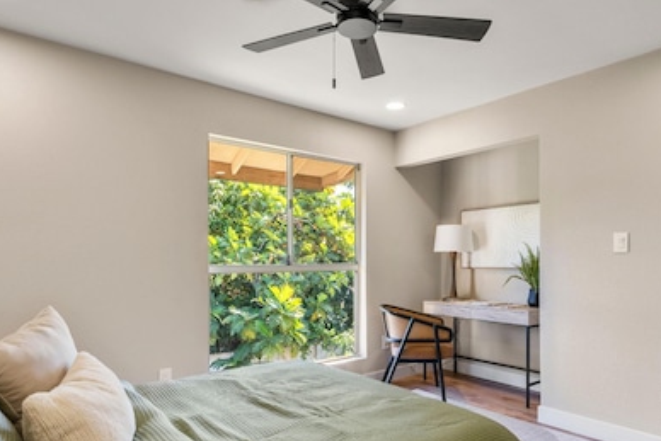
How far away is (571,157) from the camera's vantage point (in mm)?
3202

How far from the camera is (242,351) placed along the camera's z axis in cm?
359

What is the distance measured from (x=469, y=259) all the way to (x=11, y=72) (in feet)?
12.9

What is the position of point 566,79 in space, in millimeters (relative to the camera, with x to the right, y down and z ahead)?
(1641, -970, 3246)

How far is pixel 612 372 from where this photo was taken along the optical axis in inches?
113

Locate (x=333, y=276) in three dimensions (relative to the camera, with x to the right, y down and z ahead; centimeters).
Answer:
(3, 52, 419)

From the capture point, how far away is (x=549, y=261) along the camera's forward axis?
3.27m

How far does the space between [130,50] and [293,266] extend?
1.94 meters

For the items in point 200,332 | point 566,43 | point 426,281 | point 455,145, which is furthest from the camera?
point 426,281

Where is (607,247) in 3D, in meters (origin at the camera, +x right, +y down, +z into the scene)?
(1.81, 0.18, 2.97)

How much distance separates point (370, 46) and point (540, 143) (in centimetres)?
180

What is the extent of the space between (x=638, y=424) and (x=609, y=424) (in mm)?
171

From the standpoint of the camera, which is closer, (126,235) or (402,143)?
(126,235)

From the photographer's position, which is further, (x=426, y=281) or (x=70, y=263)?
(x=426, y=281)

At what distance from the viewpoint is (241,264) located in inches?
142

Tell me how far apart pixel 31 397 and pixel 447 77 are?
2.98m

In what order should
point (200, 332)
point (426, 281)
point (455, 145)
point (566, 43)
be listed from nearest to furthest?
point (566, 43)
point (200, 332)
point (455, 145)
point (426, 281)

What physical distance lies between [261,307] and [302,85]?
173 cm

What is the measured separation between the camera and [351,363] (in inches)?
164

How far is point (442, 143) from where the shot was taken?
4.15 metres

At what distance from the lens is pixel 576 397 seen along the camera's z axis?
305 centimetres

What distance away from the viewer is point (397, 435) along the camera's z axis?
1.46 meters
